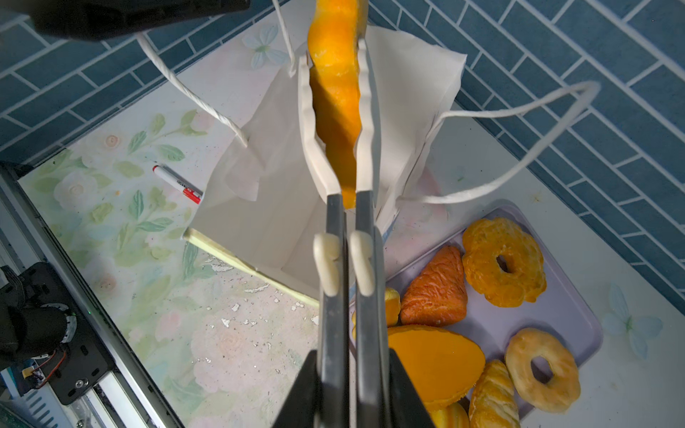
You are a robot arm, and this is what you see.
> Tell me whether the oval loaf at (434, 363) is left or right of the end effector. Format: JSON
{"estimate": "right"}
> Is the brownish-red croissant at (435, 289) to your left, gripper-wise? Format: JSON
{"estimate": false}
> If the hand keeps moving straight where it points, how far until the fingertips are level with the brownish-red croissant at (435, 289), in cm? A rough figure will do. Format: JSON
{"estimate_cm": 23}
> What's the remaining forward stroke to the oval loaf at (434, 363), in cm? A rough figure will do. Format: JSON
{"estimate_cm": 15}
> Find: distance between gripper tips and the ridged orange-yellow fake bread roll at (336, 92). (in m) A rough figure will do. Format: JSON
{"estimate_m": 0.13}
